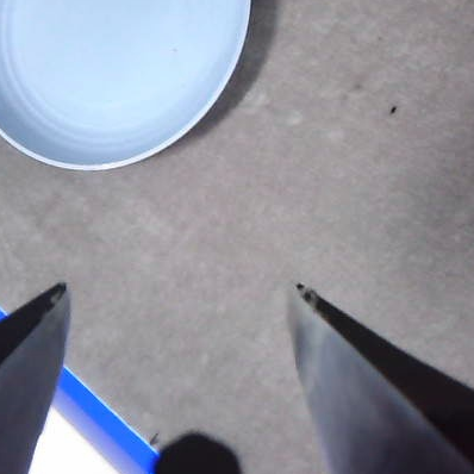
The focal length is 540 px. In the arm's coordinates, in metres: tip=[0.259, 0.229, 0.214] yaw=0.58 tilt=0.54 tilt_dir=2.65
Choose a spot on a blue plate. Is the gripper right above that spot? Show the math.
Blue plate: at (103, 17)
Going straight down, the gripper lands at: (273, 268)
Gap right in the image ≈ -0.112 m
Gap up in the image ≈ 0.164 m
Image right, in the arm's axes = (cos(yaw), sin(yaw)) = (cos(0.58), sin(0.58)) = (0.836, 0.548)
Image up, in the arm's axes = (-sin(yaw), cos(yaw)) = (-0.548, 0.836)
Move = gap right × image right + gap up × image up = -0.112 × (0.836, 0.548) + 0.164 × (-0.548, 0.836) = (-0.184, 0.076) m
Target = tip + move = (0.259, 0.229) + (-0.184, 0.076) = (0.075, 0.305) m
Distance to move = √((-0.184)² + 0.076²) = 0.199 m
Lined up (within 0.02 m)? 0.199 ≥ 0.02, so no
